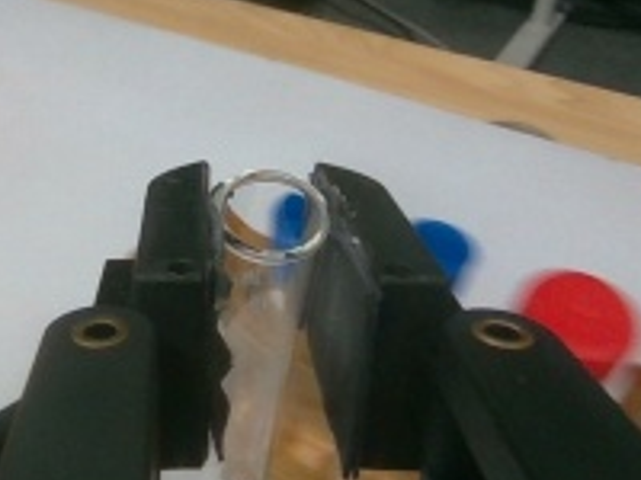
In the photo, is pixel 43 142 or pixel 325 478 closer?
pixel 325 478

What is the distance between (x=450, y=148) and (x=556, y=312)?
0.257 metres

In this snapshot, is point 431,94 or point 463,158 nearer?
point 463,158

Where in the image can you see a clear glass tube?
(251, 334)

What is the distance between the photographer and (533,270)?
0.326m

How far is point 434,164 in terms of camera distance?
37.5 cm

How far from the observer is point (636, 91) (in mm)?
1554

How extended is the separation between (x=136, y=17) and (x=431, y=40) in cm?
127.1

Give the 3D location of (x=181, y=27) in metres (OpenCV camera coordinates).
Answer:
(-0.105, -0.161, 0.507)

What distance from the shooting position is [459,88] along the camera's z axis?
0.461m

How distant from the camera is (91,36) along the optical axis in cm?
45.8

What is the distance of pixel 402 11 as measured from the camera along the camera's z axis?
5.858ft

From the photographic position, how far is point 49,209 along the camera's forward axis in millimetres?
336

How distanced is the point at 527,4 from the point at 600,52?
0.850ft

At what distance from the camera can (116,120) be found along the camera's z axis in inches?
15.38

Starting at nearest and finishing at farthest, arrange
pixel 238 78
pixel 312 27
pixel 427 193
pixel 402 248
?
1. pixel 402 248
2. pixel 427 193
3. pixel 238 78
4. pixel 312 27

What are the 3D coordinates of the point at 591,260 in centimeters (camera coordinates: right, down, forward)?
(11.6, 0.8, 33.2)

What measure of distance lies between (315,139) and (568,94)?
17.6 cm
